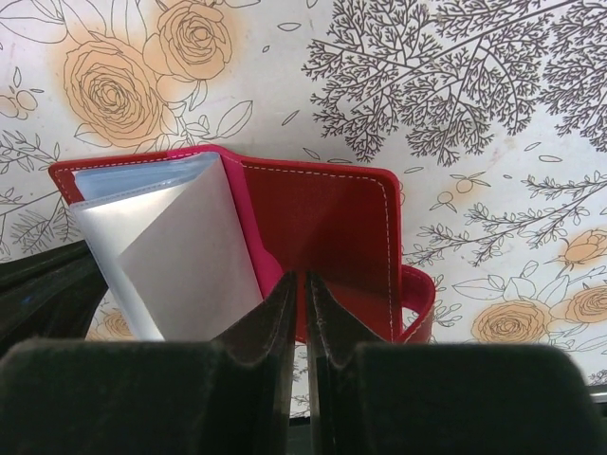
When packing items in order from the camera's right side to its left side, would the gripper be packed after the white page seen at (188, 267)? no
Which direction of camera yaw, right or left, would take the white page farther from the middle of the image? right
